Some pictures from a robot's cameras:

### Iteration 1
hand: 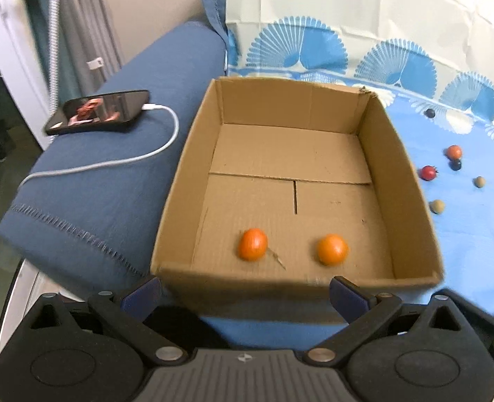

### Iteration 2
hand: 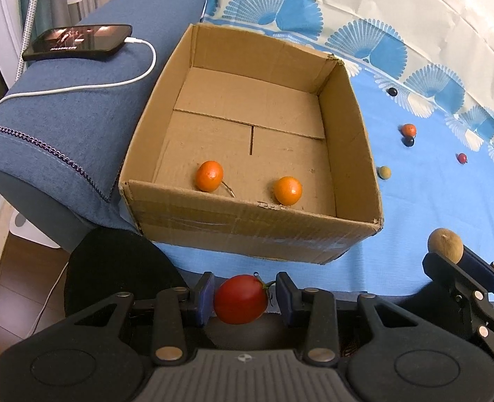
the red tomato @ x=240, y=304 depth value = 13 cm
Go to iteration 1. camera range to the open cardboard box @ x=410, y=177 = 28 cm
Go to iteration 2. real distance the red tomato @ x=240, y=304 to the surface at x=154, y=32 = 41 cm
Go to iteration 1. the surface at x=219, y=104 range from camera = 44 cm
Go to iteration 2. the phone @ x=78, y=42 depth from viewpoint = 24 cm
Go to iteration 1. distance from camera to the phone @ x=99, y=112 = 29 cm
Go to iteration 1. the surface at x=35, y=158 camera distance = 83 cm
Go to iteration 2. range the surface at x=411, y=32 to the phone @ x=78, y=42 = 82 cm
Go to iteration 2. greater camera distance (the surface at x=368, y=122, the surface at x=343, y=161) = the surface at x=368, y=122
